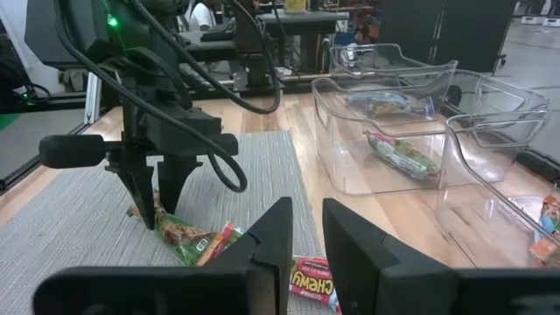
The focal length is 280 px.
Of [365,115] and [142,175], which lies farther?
[365,115]

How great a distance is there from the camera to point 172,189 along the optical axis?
1.053 feet

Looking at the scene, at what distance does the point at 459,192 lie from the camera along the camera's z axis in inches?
12.08

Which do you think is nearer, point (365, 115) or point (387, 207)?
point (387, 207)

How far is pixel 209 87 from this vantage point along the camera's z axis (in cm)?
72.4

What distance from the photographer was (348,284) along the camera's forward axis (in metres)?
0.08

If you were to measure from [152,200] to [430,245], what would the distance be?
28.7 cm

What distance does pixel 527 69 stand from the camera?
4.49m

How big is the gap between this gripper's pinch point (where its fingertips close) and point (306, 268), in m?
0.15

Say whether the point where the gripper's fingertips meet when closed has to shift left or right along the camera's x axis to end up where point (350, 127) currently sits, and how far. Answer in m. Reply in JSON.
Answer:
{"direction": "right", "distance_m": 0.072}

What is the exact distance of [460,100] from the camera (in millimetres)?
586

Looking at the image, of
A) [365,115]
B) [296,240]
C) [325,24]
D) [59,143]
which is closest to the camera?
[59,143]

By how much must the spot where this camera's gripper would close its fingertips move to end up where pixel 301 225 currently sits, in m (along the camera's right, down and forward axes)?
(0.012, 0.054, 0.203)

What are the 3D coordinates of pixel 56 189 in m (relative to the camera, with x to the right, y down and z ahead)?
(-0.310, 0.042, 0.389)

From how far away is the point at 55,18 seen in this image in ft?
0.68

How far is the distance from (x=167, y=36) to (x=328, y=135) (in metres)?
0.21

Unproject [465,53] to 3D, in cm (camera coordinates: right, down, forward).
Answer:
(295.3, -167.4, 448.3)

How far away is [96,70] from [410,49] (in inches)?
212.75

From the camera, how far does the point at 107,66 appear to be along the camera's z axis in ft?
0.76

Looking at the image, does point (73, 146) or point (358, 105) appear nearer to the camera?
point (73, 146)

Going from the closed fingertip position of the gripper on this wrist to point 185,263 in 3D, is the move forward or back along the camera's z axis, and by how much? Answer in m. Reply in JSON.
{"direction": "forward", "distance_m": 0.158}

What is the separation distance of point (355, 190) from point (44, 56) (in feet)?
1.11

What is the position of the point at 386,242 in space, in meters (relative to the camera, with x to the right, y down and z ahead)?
(0.026, 0.021, 0.069)

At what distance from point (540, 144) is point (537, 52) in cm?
587.9

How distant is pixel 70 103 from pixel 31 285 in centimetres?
58.8

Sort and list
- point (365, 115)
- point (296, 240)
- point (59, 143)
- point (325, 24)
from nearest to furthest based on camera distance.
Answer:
point (59, 143) → point (296, 240) → point (365, 115) → point (325, 24)

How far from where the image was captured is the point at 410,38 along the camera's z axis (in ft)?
15.45
